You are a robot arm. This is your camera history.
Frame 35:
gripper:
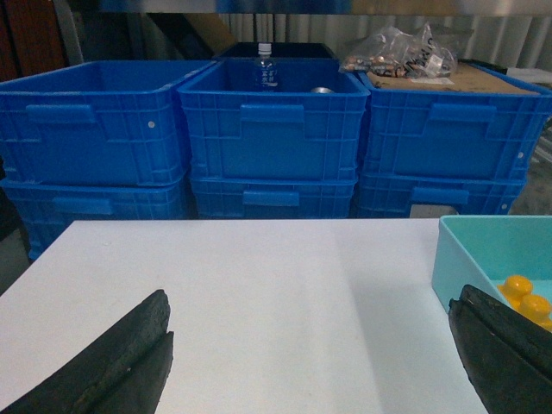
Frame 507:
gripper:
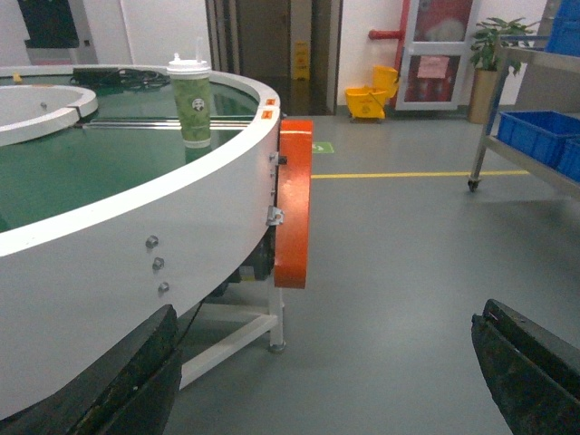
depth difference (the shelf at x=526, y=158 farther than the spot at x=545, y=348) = 188 cm
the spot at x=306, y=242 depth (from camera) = 93 cm
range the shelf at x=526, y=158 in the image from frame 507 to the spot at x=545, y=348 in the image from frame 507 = 225 cm
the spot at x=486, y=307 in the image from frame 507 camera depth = 11 cm
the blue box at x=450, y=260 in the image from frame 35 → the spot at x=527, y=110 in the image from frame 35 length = 37 cm
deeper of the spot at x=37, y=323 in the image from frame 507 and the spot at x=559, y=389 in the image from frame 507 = The spot at x=37, y=323 in the image from frame 507
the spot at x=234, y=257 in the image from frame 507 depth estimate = 75 cm
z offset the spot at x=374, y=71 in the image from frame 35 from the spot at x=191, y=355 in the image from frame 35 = 38 cm
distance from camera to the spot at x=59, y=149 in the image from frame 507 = 85 cm
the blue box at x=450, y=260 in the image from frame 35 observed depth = 40 cm
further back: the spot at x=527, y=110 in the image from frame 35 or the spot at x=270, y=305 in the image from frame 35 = The spot at x=527, y=110 in the image from frame 35
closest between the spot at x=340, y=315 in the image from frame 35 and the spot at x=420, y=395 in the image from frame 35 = The spot at x=420, y=395 in the image from frame 35
